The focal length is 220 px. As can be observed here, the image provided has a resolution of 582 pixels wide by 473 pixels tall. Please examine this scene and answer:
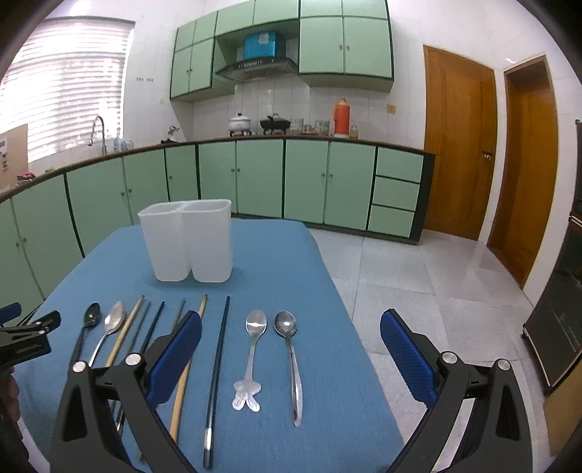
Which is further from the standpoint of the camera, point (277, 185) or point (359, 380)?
point (277, 185)

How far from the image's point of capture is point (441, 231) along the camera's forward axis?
203.5 cm

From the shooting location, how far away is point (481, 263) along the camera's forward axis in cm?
143.6

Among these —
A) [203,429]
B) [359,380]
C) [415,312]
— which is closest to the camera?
[203,429]

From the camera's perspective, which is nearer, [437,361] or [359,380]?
[437,361]

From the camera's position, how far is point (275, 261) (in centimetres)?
41.7

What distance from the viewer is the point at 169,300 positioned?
11.79 inches

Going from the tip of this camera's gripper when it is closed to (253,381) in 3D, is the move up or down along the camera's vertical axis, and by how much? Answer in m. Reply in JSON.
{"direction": "down", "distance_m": 0.099}

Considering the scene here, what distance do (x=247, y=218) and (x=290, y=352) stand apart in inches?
77.13

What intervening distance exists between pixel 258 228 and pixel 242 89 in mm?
2354

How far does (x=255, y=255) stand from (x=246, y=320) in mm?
183

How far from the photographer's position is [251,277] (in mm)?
368

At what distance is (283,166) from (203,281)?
63.16 inches

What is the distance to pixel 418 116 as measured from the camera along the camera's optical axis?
163.2 cm

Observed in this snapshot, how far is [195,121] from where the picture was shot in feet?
7.788

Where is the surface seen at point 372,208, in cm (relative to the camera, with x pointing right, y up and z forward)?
(65.0, 31.7, 167.7)

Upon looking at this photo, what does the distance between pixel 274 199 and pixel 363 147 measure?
874mm

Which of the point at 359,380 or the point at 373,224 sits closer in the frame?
the point at 359,380

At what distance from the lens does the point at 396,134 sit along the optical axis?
179.3 cm

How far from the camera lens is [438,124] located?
1588 mm

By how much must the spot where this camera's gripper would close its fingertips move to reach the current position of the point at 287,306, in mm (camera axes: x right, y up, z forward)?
(-5, -44, 178)

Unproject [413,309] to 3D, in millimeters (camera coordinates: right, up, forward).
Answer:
(637, -319, 1013)

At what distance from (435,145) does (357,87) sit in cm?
94.6

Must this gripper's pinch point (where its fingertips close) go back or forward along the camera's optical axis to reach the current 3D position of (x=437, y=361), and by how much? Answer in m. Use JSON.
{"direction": "back", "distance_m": 0.067}

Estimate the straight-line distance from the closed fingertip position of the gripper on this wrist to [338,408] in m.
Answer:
0.131

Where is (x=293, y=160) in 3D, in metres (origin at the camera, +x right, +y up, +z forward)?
(0.021, 0.713, 1.721)

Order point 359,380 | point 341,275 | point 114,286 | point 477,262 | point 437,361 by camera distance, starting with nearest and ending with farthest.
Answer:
point 437,361 < point 359,380 < point 114,286 < point 341,275 < point 477,262
